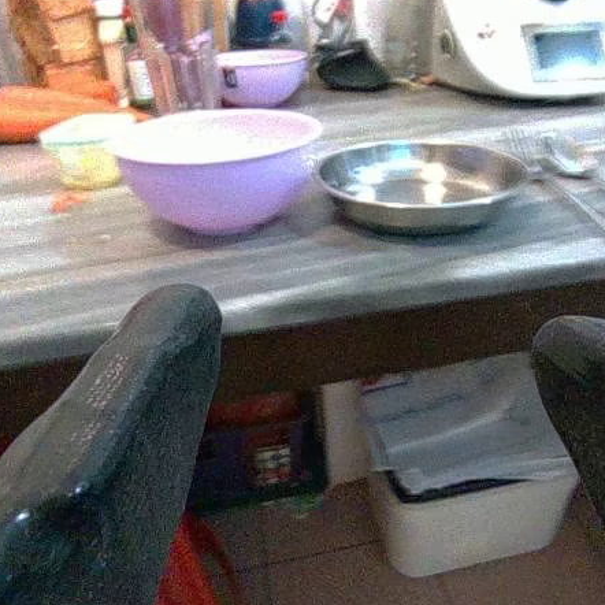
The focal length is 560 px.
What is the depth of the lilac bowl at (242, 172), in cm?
36.0
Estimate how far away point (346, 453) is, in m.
1.005
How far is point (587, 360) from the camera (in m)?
0.088
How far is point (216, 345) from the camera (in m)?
0.101
